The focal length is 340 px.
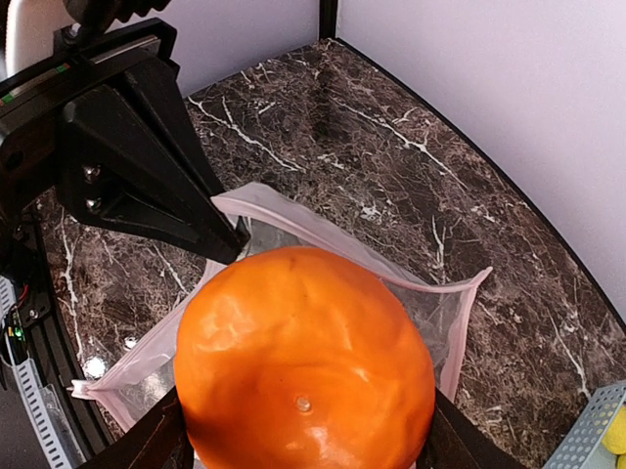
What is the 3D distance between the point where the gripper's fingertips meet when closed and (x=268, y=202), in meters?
0.067

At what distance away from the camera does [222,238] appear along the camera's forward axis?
118mm

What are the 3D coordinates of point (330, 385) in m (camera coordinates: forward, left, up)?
(0.072, -0.006, -0.035)

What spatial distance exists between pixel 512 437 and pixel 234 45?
0.811 m

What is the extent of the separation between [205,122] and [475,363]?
56.0 centimetres

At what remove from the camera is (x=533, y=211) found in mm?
469

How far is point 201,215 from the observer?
112 millimetres

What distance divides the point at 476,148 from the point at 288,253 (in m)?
0.562

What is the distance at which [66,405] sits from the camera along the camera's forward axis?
0.332 m

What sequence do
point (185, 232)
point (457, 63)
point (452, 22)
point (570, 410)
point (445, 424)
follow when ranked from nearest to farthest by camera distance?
1. point (445, 424)
2. point (185, 232)
3. point (570, 410)
4. point (452, 22)
5. point (457, 63)

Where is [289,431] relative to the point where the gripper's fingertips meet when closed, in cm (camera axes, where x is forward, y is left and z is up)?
(-2.3, 0.4, 0.5)

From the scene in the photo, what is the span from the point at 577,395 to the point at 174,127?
0.570 m

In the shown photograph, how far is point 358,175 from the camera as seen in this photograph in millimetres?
492

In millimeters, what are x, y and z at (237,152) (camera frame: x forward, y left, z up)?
(512, 105, 130)

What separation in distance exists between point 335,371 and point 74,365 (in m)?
0.454

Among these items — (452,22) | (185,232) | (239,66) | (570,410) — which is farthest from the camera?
(239,66)

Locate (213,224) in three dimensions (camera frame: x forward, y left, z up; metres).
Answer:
(0.115, 0.032, 0.004)

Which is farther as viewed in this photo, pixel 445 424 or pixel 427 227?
pixel 427 227

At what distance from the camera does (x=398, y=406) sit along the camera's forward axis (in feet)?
0.224

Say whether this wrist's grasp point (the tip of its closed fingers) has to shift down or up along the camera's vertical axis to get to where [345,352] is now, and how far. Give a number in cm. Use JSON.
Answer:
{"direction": "up", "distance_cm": 2.6}

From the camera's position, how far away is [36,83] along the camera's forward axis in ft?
0.252

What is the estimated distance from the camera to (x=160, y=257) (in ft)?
1.420

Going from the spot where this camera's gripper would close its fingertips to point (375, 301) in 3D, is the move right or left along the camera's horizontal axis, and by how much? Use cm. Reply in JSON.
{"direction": "right", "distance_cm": 1.7}

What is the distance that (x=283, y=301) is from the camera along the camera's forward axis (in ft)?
0.241

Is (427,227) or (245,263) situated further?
(427,227)

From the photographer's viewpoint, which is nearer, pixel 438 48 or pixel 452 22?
pixel 452 22

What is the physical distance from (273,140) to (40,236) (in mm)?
432
